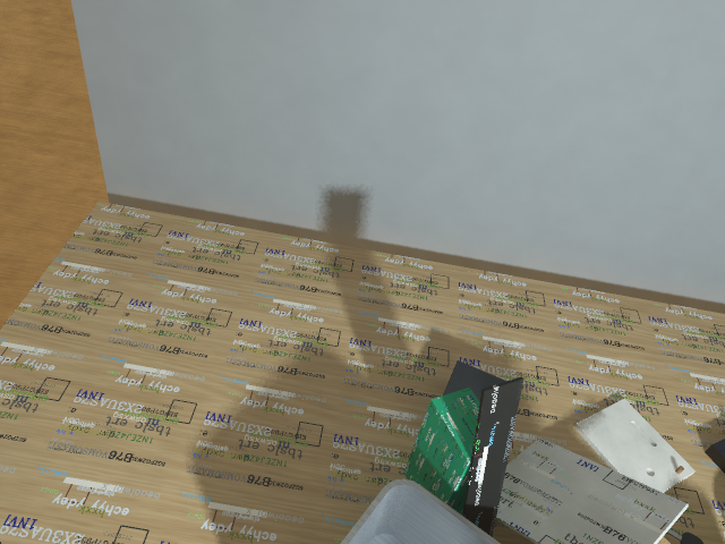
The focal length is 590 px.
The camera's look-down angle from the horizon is 42°.
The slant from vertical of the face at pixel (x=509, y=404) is 16°.
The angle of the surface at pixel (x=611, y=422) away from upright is 90°.
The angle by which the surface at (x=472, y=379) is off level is 0°.
